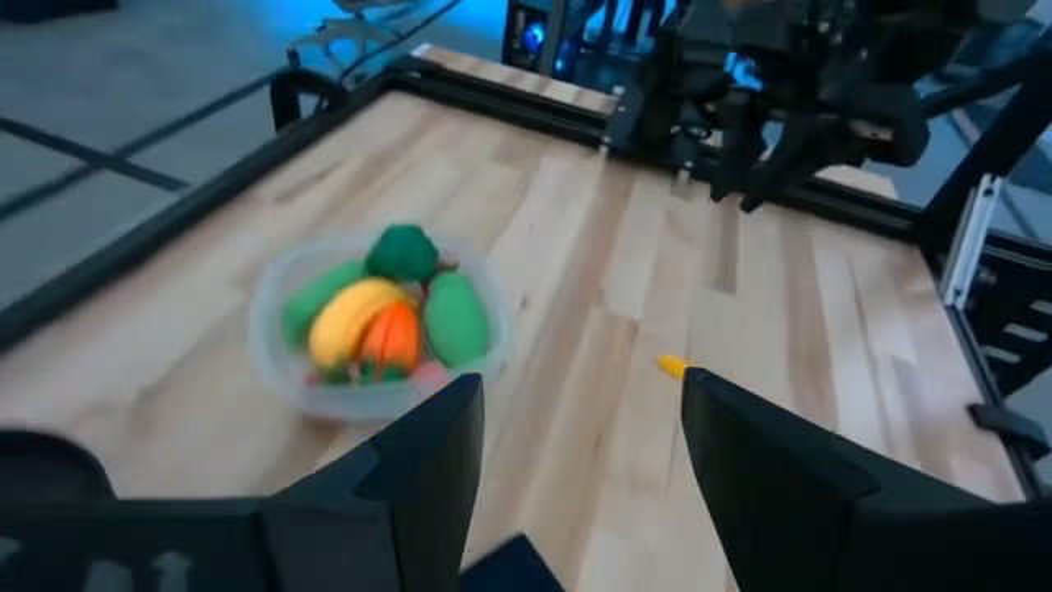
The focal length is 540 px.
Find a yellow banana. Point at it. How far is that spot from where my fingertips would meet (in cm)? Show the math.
Where the fingertips would meet: at (580, 395), depth ≈ 11.0 cm
Yellow banana: at (341, 323), depth ≈ 37.4 cm
Ahead = object depth − fingertip depth = 37.4 − 11.0 = 26.4 cm
Right of the fingertips ≈ -14.3 cm
Down from the fingertips ≈ -0.4 cm
Distance = √(ahead² + right² + down²) = √(26.4² + (-14.3)² + (-0.4)²) = 30.0 cm
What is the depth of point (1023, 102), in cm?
54.4
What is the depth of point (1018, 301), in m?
0.66
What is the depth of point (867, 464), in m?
0.07
